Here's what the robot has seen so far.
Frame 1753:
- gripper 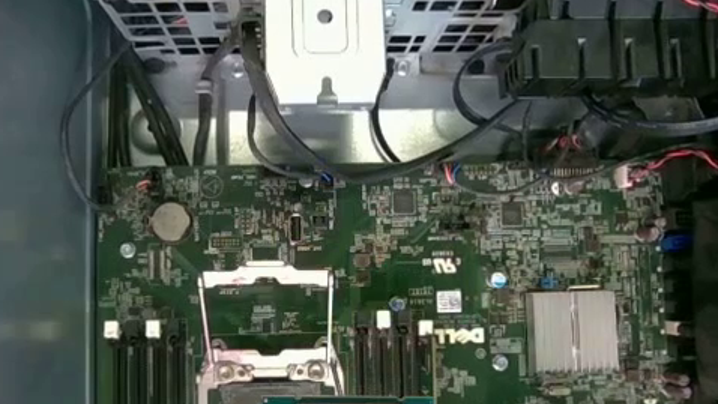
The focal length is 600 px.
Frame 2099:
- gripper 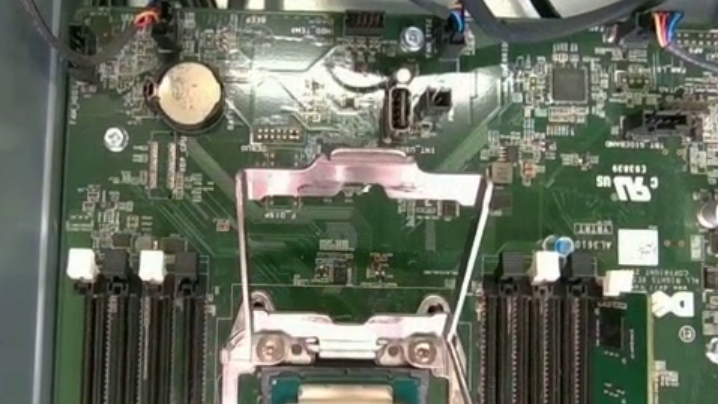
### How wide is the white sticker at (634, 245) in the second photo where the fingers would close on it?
1.3 cm.

